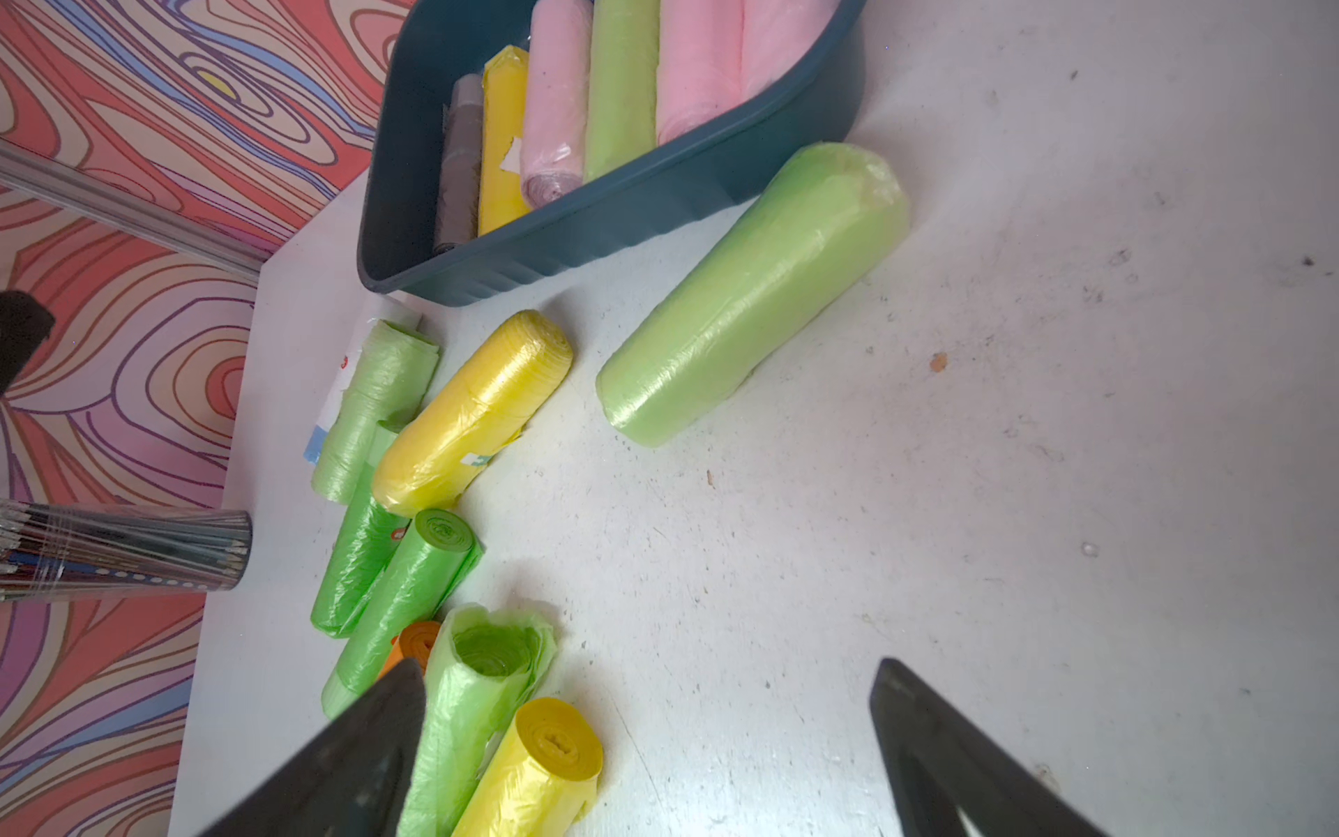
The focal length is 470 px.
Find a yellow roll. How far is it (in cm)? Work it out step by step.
Location: (513, 373)
Edge pixels: (389, 510), (557, 327)
Apparent size = √((557 - 389)² + (510 - 327)²) = 248 px
True size ≈ 16.2 cm
Distance from the camera = focal length × true size / apparent size = 470 × 16.2 / 248 = 30.7 cm
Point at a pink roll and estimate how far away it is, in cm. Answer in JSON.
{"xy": [551, 129], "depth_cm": 28.4}
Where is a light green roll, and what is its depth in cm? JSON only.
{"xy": [625, 33], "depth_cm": 27.3}
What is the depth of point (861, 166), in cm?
18.6
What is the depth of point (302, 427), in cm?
51.8
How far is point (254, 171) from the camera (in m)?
0.599
